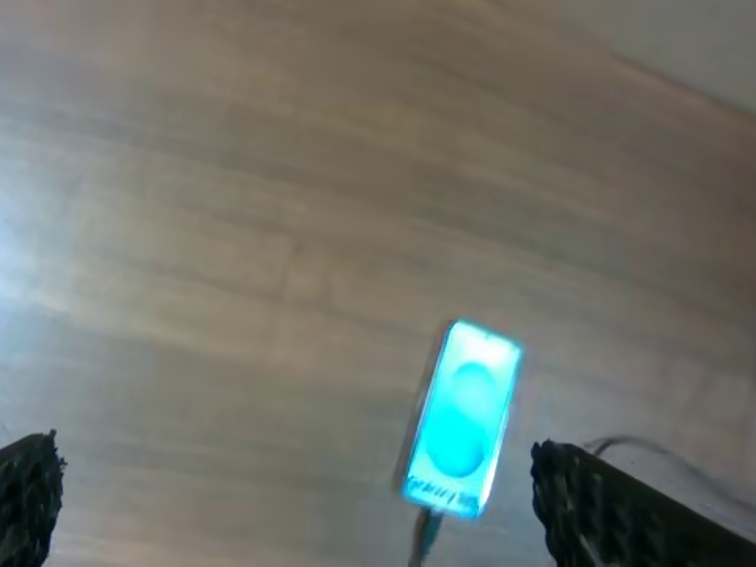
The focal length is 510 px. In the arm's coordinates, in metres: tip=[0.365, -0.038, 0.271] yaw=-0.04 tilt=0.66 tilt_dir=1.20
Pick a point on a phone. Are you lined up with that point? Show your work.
Phone: pixel (449, 457)
Spot straight below the gripper: (208, 393)
Error right in the image ≈ 0.191 m
Error up in the image ≈ -0.050 m
Image right, in the arm's axes = (cos(yaw), sin(yaw)) = (cos(-0.04), sin(-0.04)) = (0.999, -0.040)
Image up, in the arm's axes = (-sin(yaw), cos(yaw)) = (0.040, 0.999)
Move = error right · image right + error up · image up = 0.191 · (0.999, -0.040) + (-0.050) · (0.040, 0.999) = (0.189, -0.058) m
Target = tip + move = (0.365, -0.038) + (0.189, -0.058) = (0.554, -0.096) m
Length of the move = √(0.189² + (-0.058)²) = 0.198 m
Lined up (within 0.02 m)? 0.198 ≥ 0.02, so no
